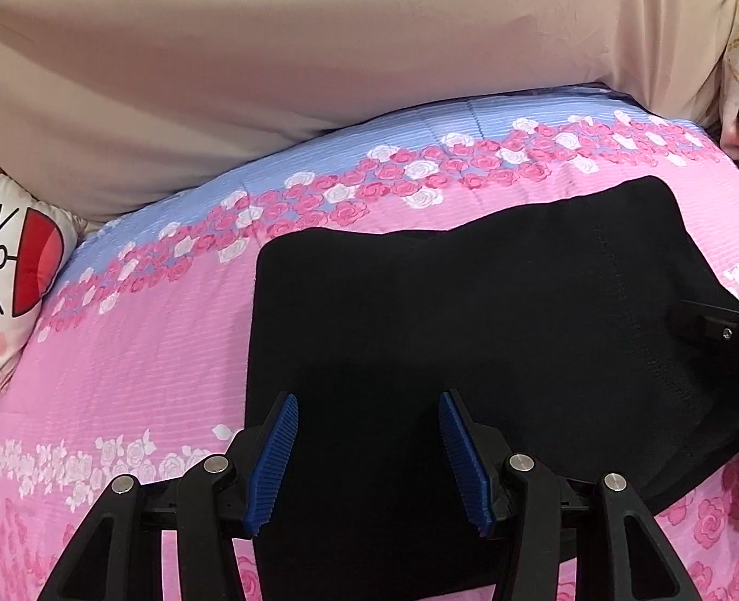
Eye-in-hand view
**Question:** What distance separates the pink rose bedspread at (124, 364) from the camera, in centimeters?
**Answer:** 25.5 cm

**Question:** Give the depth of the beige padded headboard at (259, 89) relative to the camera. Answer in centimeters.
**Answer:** 31.9 cm

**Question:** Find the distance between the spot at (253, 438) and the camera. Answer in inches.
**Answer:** 3.4 in

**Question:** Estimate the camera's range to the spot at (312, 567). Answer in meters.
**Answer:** 0.093 m

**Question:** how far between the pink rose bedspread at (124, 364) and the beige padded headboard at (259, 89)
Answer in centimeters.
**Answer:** 33.2 cm

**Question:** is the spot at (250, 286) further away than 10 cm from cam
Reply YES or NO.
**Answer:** YES

